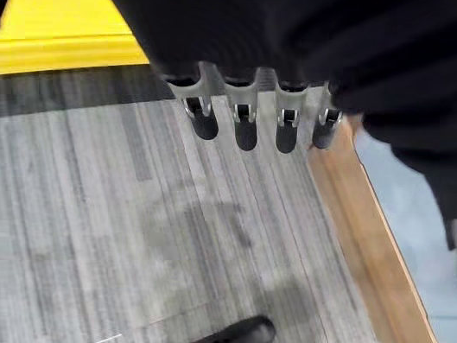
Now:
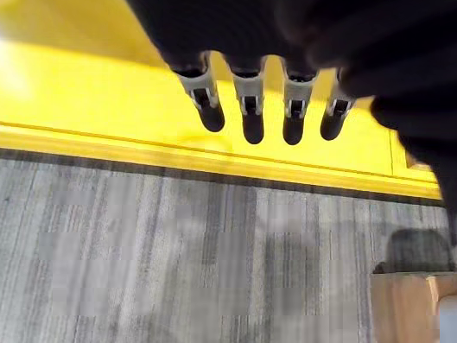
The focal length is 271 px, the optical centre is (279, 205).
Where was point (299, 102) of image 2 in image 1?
on the gripper
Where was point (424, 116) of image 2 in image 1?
on the gripper
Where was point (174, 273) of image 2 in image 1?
[117, 189]
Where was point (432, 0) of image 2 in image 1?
on the gripper
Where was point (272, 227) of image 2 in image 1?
hidden
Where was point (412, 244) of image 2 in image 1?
hidden
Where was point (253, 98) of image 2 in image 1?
on the gripper
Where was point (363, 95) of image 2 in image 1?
on the gripper
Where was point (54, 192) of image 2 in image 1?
out of view
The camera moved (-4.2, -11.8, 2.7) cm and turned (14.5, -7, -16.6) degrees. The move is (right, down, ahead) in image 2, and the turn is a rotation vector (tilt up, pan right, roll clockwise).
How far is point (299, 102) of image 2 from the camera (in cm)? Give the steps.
Same point in image 1: it moves with the camera, so can't triangulate
Depth by eye ~ 14.9 cm
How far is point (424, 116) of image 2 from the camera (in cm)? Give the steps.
Same point in image 1: it moves with the camera, so can't triangulate
Depth by eye ~ 6.6 cm
